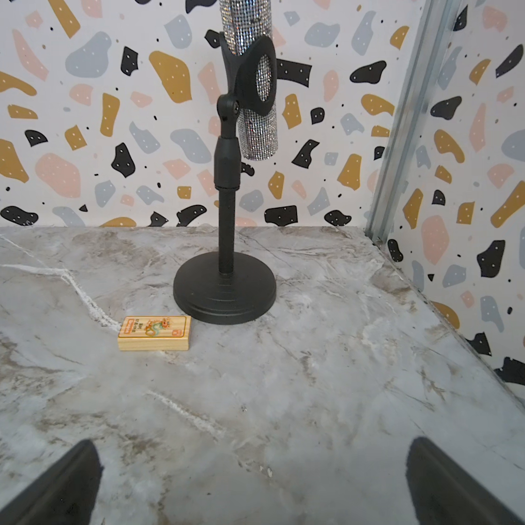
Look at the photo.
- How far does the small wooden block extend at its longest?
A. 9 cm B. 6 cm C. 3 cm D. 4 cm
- B
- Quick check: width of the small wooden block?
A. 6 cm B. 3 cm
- B
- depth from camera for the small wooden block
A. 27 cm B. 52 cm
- A
